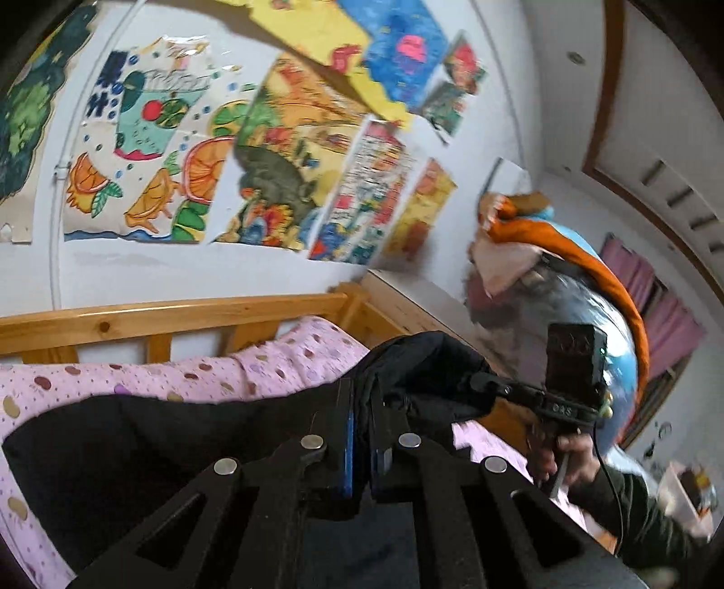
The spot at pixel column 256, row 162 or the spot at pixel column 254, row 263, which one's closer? The spot at pixel column 256, row 162
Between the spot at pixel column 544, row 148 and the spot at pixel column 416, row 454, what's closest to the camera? The spot at pixel column 416, row 454
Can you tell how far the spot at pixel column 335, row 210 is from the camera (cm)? 62.2 centimetres
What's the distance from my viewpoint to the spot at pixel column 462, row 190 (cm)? 103.3 centimetres
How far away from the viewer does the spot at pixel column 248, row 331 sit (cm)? 55.4 centimetres
